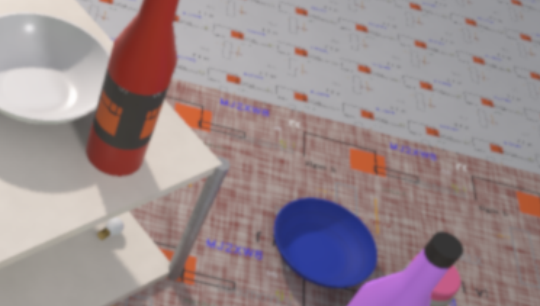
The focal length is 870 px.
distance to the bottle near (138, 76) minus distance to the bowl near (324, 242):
-40.9 centimeters.
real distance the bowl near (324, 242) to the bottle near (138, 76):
48.7 centimeters.
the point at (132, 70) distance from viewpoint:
75.8 centimeters.
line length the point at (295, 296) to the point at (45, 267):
31.5 centimeters.
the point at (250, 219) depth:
115.9 centimeters.
